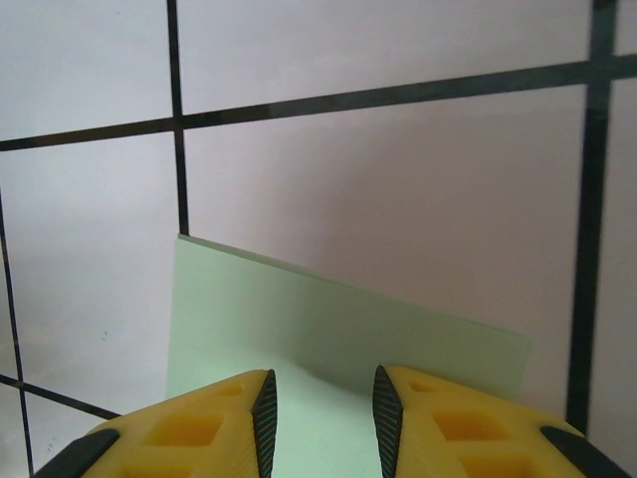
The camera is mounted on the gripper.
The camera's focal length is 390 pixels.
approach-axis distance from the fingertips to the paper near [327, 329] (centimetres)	1.1
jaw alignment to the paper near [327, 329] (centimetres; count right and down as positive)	(+0.0, -0.9)
